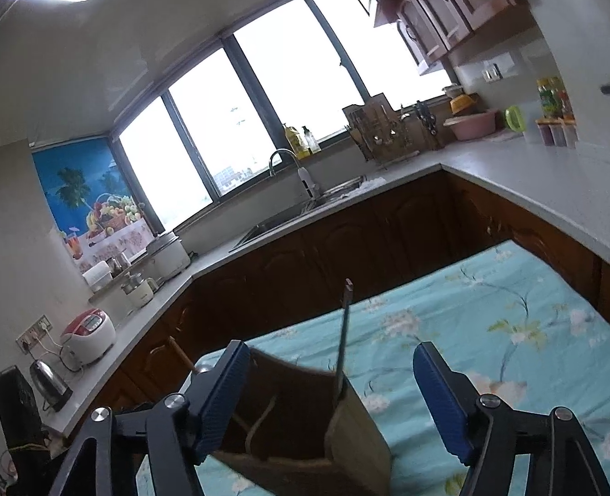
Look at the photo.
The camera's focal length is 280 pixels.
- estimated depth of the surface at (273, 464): 16.1 centimeters.
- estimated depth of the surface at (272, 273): 144.6 centimeters.
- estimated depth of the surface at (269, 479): 18.3 centimeters.
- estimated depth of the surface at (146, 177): 221.8 centimeters.
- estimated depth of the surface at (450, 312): 34.3 centimeters.
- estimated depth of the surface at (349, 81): 173.0 centimeters.
